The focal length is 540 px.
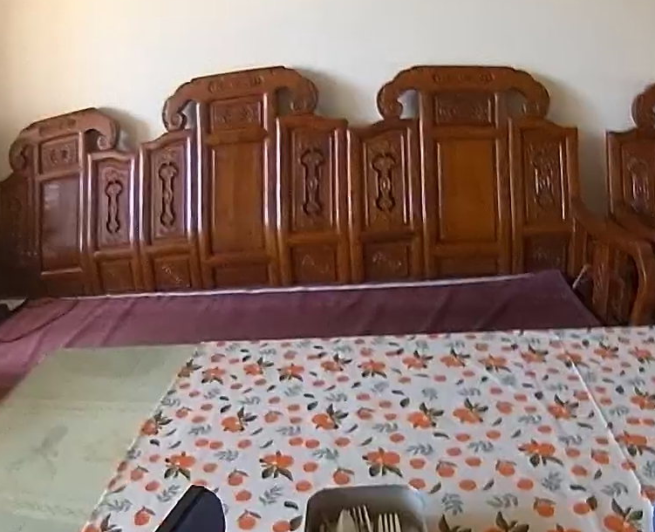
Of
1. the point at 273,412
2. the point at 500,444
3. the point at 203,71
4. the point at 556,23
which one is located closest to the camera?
the point at 500,444

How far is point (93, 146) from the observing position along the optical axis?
1738 mm

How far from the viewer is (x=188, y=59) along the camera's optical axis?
165.3 cm

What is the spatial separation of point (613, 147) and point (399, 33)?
0.75 m

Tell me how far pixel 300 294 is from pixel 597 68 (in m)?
1.15

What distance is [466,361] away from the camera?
869 millimetres

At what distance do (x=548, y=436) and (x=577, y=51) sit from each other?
131.0cm

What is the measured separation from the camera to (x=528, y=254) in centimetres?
153.2

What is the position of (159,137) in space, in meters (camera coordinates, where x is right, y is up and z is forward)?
(-0.570, 0.432, 1.700)

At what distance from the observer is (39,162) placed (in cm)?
177.6

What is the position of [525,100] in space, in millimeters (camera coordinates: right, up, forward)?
(572, 515, 1491)

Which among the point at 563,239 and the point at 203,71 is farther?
the point at 203,71

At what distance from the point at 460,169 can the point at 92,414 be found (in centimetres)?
119.7

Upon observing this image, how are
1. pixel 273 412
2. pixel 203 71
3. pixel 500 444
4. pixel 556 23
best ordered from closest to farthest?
1. pixel 500 444
2. pixel 273 412
3. pixel 556 23
4. pixel 203 71

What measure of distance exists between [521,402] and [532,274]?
0.86 m

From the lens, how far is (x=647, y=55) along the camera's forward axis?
4.628ft

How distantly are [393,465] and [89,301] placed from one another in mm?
1389

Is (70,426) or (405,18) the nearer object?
(70,426)

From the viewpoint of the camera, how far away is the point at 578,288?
137.5cm

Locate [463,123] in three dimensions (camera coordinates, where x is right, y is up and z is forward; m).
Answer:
(0.390, 0.434, 1.535)

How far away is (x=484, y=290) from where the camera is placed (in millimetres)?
1437

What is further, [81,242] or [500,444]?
[81,242]

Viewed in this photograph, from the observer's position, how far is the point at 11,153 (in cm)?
178.8
